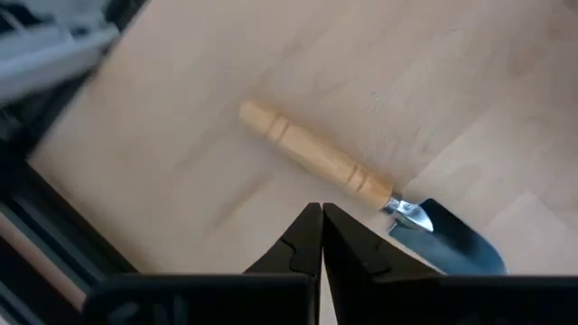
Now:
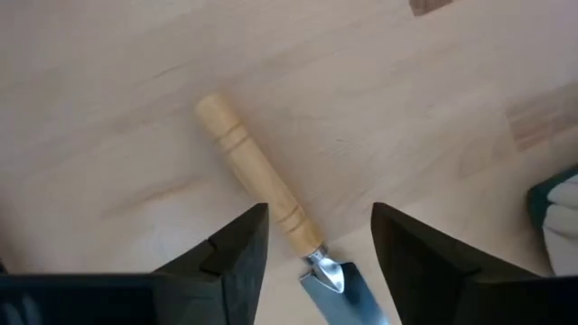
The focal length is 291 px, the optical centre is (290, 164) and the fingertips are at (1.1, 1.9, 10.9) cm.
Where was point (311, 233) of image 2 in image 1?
[378, 184]
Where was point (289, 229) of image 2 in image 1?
[357, 188]
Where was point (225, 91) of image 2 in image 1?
[257, 93]
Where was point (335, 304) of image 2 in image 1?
[431, 245]
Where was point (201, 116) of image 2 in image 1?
[245, 120]
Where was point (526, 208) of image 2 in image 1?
out of view
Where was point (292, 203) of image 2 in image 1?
[350, 164]
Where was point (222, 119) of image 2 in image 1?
[263, 116]
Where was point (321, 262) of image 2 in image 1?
[399, 208]
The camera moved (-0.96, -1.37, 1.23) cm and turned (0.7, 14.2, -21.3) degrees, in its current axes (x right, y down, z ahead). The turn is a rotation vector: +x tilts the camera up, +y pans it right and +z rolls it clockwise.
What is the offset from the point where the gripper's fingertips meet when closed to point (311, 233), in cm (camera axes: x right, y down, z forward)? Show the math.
Match in image 1: (378, 184)
Lens distortion: small
With the camera's turn undone = (378, 184) rotated by (-0.7, -14.2, 21.3) degrees = (292, 203)
Disparity in y = 203 - 233 = -30 px
Pixels from centre = 203 - 164 = 39 px
Depth = (focal length * move down - pixels from centre * move ahead) / disparity = (291 * (-1.37) - 39 * 1.23) / (-30) = (-398.67 - 47.97) / (-30) = -446.64 / (-30) = 14.9 cm
Right of the camera = (x - centre x) * depth / focal length = (311 - 290) * 14.9 / 291 = 1.1 cm
Down from the camera = (y - centre y) * depth / focal length = (233 - 164) * 14.9 / 291 = 3.5 cm
Offset = (right, down, depth) - fingertips = (1.1, 3.5, 14.9) - (1.1, 1.9, 10.9) = (0.0, 1.6, 4.0) cm
Between the fingers? no
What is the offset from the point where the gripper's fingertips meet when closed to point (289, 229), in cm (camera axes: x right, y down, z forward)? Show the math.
Match in image 1: (357, 188)
Lens distortion: small
With the camera's turn undone = (357, 188) rotated by (-0.7, -14.2, 21.3) degrees = (272, 200)
Disparity in y = 200 - 229 = -29 px
Pixels from centre = 200 - 164 = 36 px
Depth = (focal length * move down - pixels from centre * move ahead) / disparity = (291 * (-1.37) - 36 * 1.23) / (-29) = (-398.67 - 44.28) / (-29) = -442.95 / (-29) = 15.3 cm
Right of the camera = (x - centre x) * depth / focal length = (289 - 290) * 15.3 / 291 = -0.1 cm
Down from the camera = (y - centre y) * depth / focal length = (229 - 164) * 15.3 / 291 = 3.4 cm
Offset = (right, down, depth) - fingertips = (-0.1, 3.4, 15.3) - (1.1, 1.9, 10.9) = (-1.2, 1.5, 4.4) cm
Between the fingers? no
